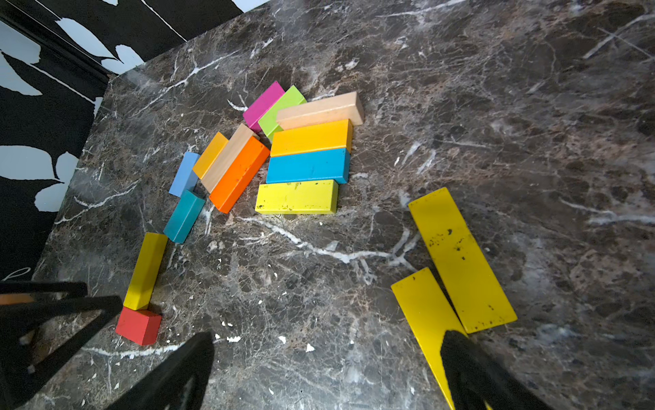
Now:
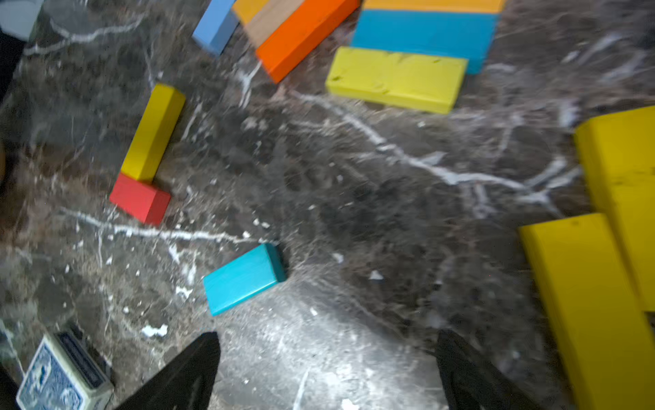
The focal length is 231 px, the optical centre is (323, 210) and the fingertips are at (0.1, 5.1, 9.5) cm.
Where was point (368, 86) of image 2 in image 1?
[279, 208]
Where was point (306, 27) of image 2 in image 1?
[238, 175]
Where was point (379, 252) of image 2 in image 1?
[309, 327]
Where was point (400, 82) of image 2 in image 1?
[298, 201]
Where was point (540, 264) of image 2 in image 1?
[405, 312]
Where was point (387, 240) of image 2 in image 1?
[313, 316]
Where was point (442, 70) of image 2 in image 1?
[321, 188]
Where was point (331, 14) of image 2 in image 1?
[252, 165]
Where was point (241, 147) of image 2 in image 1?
[208, 265]
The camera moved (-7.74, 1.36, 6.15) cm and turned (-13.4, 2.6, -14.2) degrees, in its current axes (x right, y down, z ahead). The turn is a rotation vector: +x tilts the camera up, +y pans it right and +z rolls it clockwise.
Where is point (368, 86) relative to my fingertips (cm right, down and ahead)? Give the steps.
Same point in image 1: (279, 208)
Lens distortion: small
Corrected for the turn = (279, 208) rotated by (13.4, -2.6, 14.2) degrees = (275, 140)
Shift in x = 275 - 368 = -93 px
Pixels from centre = 275 - 323 = -48 px
Depth = (focal length · move right - pixels from centre · move ahead) / shift = (231 · (-7.74) - (-48) · 6.15) / (-93) = (-1787.94 - (-295.2)) / (-93) = -1492.74 / (-93) = 16.1 cm
Right of the camera ≈ 3.1 cm
Down from the camera ≈ -8.0 cm
From the fingertips = (right, down, depth) - fingertips = (3.1, -8.0, 16.1) - (0.1, 5.1, 9.5) = (3.0, -13.1, 6.6) cm
Between the fingers? no
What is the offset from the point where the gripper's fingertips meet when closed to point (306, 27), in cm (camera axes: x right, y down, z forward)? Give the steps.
Same point in image 1: (238, 175)
Lens distortion: small
Corrected for the turn = (238, 175) rotated by (13.4, -2.6, 14.2) degrees = (238, 92)
Shift in x = 238 - 306 = -68 px
Pixels from centre = 238 - 323 = -85 px
Depth = (focal length · move right - pixels from centre · move ahead) / shift = (231 · (-7.74) - (-85) · 6.15) / (-68) = (-1787.94 - (-522.75)) / (-68) = -1265.19 / (-68) = 18.6 cm
Right of the camera ≈ -1.4 cm
Down from the camera ≈ -13.8 cm
From the fingertips = (right, down, depth) - fingertips = (-1.4, -13.8, 18.6) - (0.1, 5.1, 9.5) = (-1.5, -18.9, 9.1) cm
Between the fingers? no
